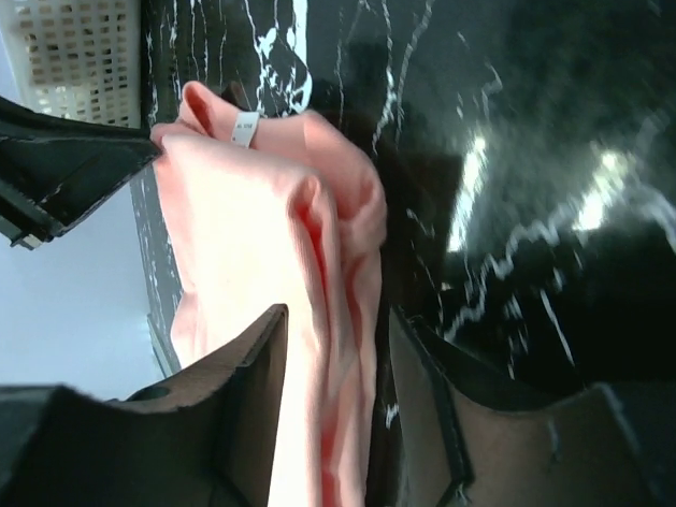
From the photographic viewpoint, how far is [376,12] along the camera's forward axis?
135 millimetres

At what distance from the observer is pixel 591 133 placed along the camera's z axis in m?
0.089

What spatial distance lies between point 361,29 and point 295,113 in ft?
0.191

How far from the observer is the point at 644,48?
7.8cm

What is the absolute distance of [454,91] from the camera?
0.117 m

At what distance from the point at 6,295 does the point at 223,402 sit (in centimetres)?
82.4

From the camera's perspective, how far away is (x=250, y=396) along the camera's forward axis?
0.087 m

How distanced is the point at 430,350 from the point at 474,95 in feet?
0.222

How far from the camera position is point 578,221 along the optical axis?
9.5cm

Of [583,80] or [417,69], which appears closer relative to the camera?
[583,80]

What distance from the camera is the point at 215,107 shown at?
0.828ft

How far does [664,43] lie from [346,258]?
0.100 metres

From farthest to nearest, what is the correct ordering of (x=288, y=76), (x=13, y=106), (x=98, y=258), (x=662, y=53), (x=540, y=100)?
1. (x=98, y=258)
2. (x=13, y=106)
3. (x=288, y=76)
4. (x=540, y=100)
5. (x=662, y=53)

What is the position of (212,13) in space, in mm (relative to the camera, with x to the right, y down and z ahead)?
(-74, -141, 247)

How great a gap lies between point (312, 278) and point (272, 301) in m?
0.047

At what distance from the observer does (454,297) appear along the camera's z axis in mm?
133

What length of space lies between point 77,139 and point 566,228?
11.12 inches

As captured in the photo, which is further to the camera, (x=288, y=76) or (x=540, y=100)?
(x=288, y=76)

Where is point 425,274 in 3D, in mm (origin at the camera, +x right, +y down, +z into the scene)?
(29, 7, 142)

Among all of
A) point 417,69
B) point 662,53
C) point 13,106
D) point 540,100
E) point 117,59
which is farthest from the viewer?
point 117,59

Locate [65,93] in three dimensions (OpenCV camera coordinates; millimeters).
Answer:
(-243, -142, 375)

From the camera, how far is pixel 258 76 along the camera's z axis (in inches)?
8.44

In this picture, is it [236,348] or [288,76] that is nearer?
[236,348]
